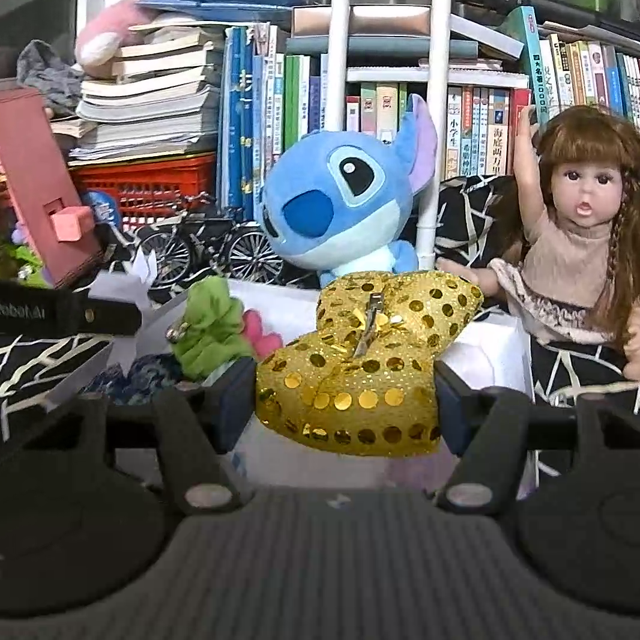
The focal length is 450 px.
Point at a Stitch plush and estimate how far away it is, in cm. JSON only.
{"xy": [337, 197], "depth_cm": 36.5}
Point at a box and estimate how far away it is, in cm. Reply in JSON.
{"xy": [267, 466], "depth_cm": 20.7}
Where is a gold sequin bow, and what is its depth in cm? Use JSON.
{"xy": [350, 387], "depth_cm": 12.8}
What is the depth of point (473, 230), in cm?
46.7
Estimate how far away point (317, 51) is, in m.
0.467
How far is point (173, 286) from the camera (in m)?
0.488
